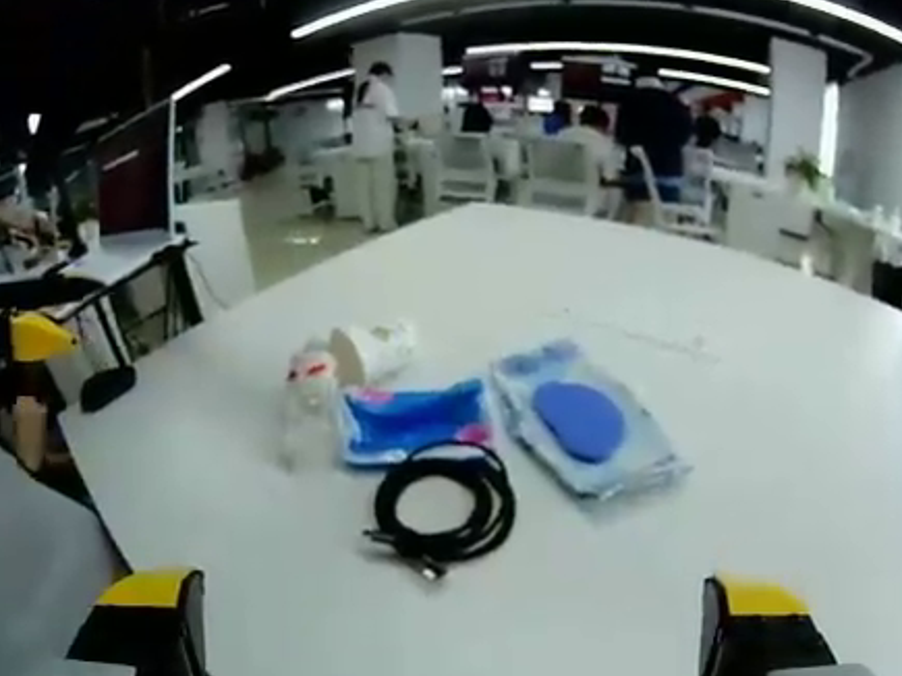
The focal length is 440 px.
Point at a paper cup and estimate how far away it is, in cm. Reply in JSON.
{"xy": [370, 357], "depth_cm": 44.0}
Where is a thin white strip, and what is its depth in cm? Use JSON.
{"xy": [353, 15], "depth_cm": 366.0}
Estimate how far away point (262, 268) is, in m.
3.119
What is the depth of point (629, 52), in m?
4.054
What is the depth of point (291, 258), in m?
3.246
